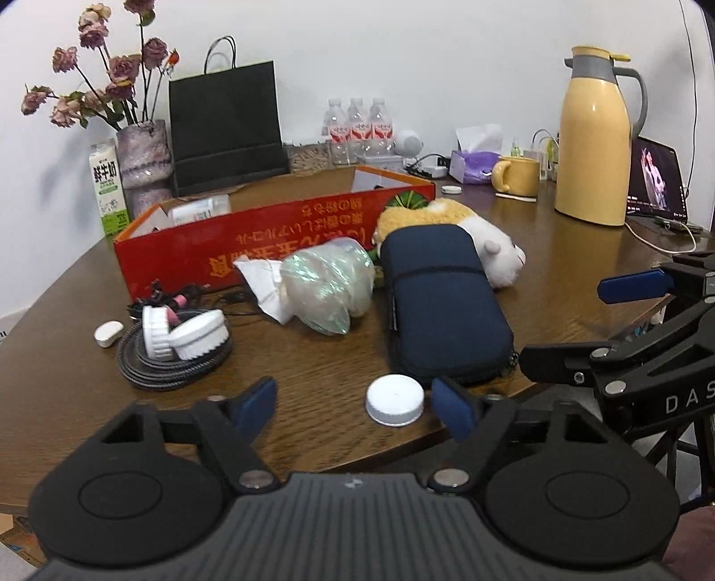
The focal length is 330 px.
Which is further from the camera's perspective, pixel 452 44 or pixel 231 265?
pixel 452 44

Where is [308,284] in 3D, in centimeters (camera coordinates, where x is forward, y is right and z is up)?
(20.9, -2.9, 0.9)

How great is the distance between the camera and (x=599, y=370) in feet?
0.322

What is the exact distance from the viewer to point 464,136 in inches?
28.84

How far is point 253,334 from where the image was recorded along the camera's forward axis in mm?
238

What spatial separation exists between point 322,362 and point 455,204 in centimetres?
20.4

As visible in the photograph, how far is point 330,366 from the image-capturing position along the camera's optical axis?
0.203m

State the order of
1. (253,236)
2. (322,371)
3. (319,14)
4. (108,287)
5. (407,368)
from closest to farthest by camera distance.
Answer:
(407,368) → (322,371) → (253,236) → (108,287) → (319,14)

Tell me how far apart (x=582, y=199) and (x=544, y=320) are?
369 millimetres

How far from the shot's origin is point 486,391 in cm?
17.0

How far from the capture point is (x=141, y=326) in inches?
8.78

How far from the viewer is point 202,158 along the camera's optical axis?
25.80 inches

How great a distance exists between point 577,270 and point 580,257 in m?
0.046

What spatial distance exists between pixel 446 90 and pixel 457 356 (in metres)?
0.985

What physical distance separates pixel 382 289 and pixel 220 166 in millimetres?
589

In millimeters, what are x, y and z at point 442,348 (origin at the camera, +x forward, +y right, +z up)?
(172, 46, -26)

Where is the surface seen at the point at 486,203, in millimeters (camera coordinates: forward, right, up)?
(557, 239, 174)

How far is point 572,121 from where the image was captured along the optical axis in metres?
0.409

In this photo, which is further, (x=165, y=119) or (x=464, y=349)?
(x=165, y=119)

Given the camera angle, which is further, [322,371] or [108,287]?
[108,287]

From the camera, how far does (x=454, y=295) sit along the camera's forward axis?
196mm

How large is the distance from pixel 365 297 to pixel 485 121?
1.021 m

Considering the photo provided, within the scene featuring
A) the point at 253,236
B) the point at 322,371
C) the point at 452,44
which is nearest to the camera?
the point at 322,371
